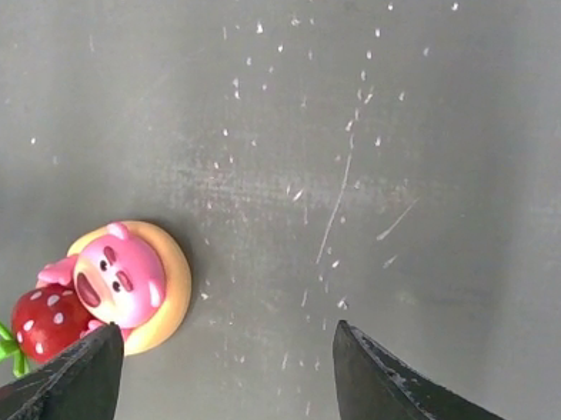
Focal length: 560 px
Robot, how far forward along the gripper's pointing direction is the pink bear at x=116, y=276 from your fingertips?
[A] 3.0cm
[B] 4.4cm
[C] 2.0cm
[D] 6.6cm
[B]
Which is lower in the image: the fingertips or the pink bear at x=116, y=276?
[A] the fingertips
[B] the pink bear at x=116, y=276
[A]
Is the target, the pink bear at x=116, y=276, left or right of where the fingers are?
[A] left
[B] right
[A]
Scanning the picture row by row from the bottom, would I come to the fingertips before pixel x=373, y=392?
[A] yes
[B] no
[B]
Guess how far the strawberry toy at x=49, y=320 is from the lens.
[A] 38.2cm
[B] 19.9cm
[B]
